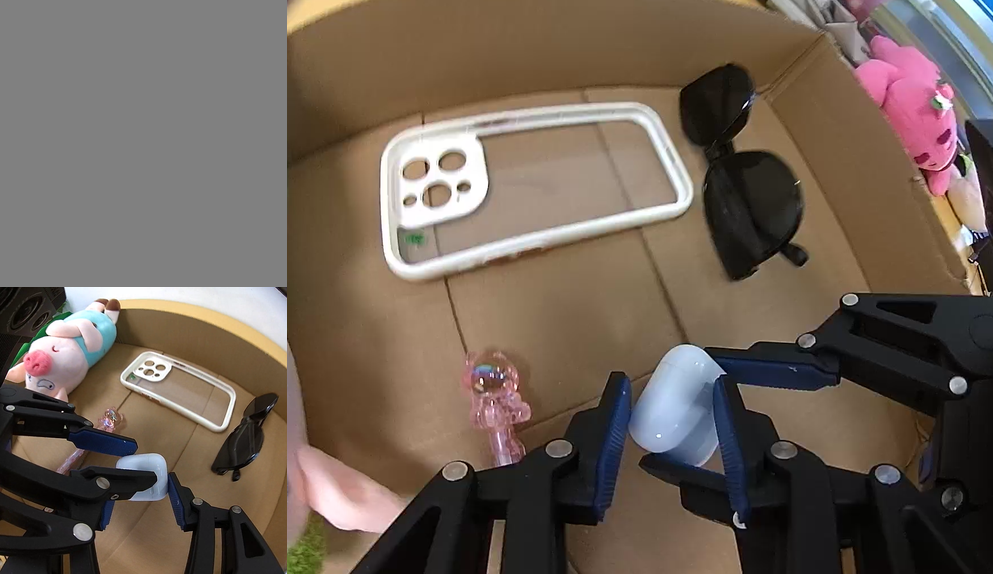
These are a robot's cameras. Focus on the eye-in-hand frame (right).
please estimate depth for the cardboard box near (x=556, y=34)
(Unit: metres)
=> 0.145 metres.
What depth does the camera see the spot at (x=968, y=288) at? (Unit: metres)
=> 0.157 metres.
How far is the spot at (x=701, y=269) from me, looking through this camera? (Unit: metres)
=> 0.188 metres.
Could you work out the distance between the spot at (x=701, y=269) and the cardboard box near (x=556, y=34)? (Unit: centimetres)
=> 15.3 centimetres.
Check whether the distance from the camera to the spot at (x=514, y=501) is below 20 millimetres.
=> No.
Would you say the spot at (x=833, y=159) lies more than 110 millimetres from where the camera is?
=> Yes.
